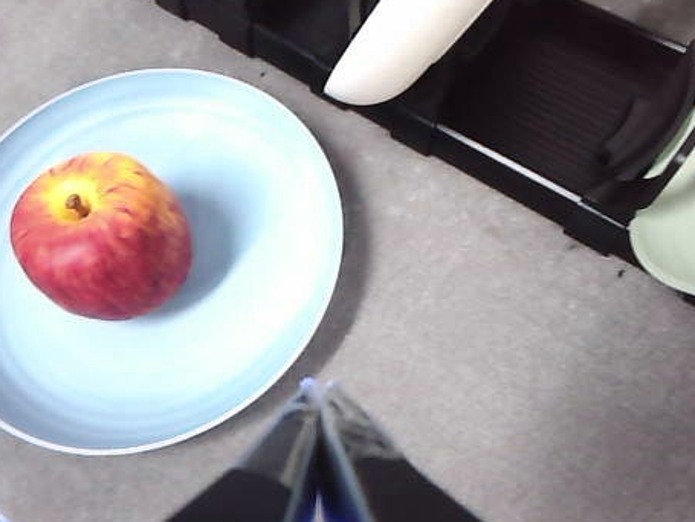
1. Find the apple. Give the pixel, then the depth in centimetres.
column 103, row 235, 27.3 centimetres
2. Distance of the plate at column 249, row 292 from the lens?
Around 33.1 centimetres.
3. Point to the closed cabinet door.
I can't tell, because I don't see any closed cabinet door.
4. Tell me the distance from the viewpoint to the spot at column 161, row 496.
Around 30.1 centimetres.
